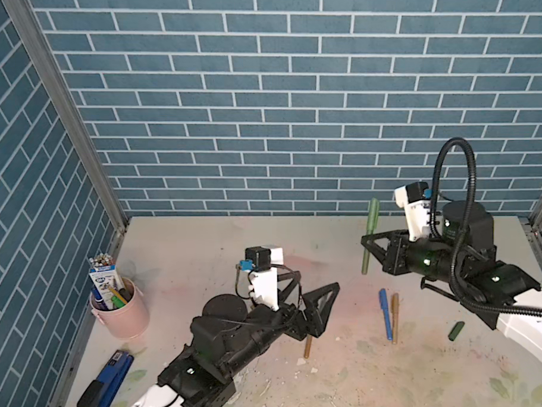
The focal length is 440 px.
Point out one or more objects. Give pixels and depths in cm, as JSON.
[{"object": "blue pen", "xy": [382, 296], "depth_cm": 106.8}, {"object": "blue stapler", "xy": [94, 403], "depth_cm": 86.5}, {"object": "box in pen cup", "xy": [107, 283], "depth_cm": 89.4}, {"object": "pink pen holder cup", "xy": [129, 321], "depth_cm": 95.1}]
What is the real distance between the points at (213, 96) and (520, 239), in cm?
89.4
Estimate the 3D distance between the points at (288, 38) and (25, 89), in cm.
53.4
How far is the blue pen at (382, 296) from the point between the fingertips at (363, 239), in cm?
33.1
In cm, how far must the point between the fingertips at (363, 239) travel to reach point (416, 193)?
13.4
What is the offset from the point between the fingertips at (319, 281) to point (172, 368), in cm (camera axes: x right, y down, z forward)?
-19.6, 10.7, -14.2
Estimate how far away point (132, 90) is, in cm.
97.6
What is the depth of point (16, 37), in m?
0.845
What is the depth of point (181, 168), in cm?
113.0
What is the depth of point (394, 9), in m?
0.840
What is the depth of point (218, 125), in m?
1.039
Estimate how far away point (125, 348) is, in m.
0.983
